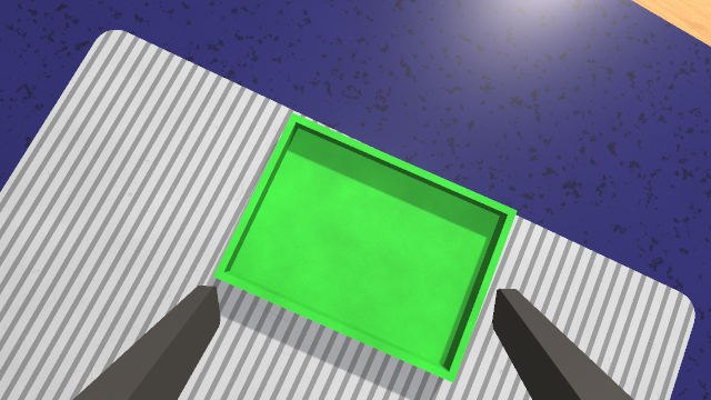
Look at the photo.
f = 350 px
- pixel (231,166)–the tray @ (368,247) distance: 108 mm
- distance camera to the tray @ (368,247): 230 mm
- pixel (454,312) observed depth: 227 mm
- pixel (86,79) z distance from camera: 239 mm
